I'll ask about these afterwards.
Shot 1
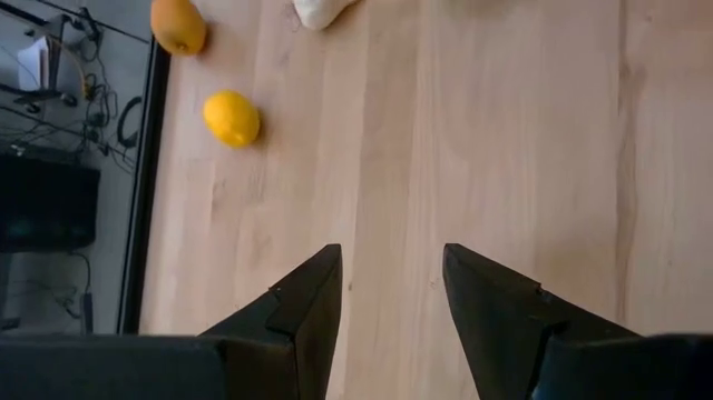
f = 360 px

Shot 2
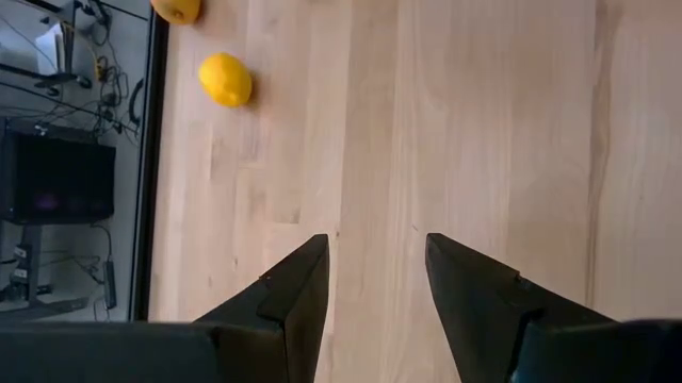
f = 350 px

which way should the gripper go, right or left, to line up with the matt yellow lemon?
Left.
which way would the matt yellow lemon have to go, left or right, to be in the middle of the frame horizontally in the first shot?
Right.
